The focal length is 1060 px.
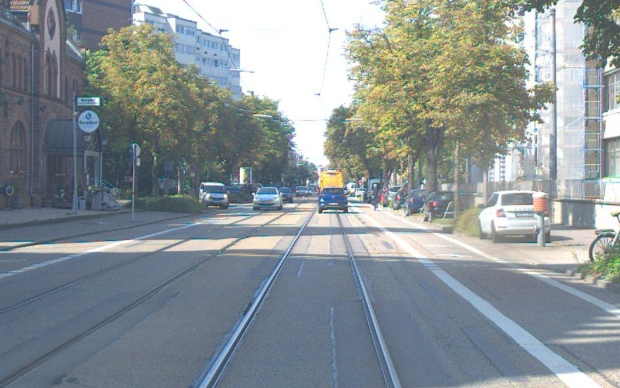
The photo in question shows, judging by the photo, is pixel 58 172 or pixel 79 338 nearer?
pixel 79 338

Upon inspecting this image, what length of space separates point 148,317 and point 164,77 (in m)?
51.0

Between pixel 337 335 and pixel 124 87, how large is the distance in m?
53.0

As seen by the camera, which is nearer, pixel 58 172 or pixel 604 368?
pixel 604 368

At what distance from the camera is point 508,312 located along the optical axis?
13.2 m

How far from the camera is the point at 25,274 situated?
61.0ft

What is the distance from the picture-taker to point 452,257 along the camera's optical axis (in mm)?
23046

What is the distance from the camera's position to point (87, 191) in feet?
175

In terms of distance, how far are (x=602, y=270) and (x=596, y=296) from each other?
3069 mm

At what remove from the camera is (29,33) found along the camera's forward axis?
51.8 m

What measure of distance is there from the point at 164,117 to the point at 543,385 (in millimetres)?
58382

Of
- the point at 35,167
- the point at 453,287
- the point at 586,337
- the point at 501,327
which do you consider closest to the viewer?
the point at 586,337

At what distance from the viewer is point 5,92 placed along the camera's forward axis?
1894 inches

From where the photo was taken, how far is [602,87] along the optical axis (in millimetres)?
70757

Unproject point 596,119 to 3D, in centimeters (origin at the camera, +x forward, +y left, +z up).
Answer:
(7061, -1938, 482)

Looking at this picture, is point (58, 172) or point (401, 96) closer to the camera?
point (58, 172)

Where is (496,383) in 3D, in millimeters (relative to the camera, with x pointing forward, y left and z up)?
(8219, -1460, -1409)

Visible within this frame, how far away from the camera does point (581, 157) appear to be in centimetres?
6952

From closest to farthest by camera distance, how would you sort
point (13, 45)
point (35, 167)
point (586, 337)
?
1. point (586, 337)
2. point (13, 45)
3. point (35, 167)

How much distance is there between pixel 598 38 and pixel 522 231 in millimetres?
10441

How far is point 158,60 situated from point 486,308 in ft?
168

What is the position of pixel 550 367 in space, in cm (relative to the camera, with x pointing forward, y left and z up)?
(896, -206, -141)

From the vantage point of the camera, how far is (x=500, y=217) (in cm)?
3044
